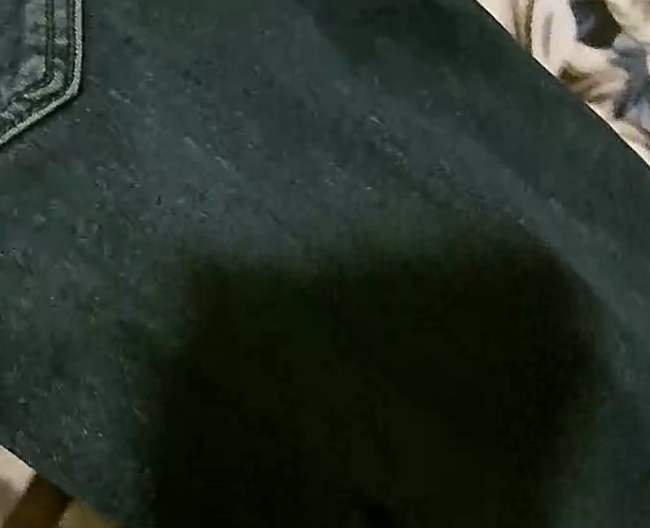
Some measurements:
the spot at pixel x=515, y=387 depth value - 15.6cm
extra depth of the spot at pixel x=508, y=49 over the spot at pixel x=125, y=63 - 2.6cm
range to the spot at pixel x=451, y=163 - 16.8cm
estimated depth of the spot at pixel x=641, y=428 - 15.9cm
